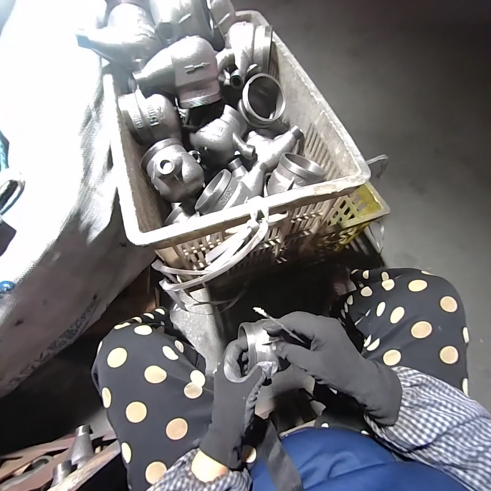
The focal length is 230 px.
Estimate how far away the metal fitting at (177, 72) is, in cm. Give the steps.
Opposite edges: (134, 75), (218, 74)
Actual span ~ 13.1 cm
Apparent span = sqrt((218 - 134)**2 + (75 - 74)**2) = 84 px
Depth = focal length * actual span / apparent span = 230 * 13.1 / 84 = 35.9 cm
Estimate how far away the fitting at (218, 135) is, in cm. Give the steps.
Opposite edges: (202, 159), (246, 123)
Actual span ~ 10.4 cm
Apparent span = sqrt((246 - 202)**2 + (159 - 123)**2) = 57 px
Depth = focal length * actual span / apparent span = 230 * 10.4 / 57 = 42.0 cm
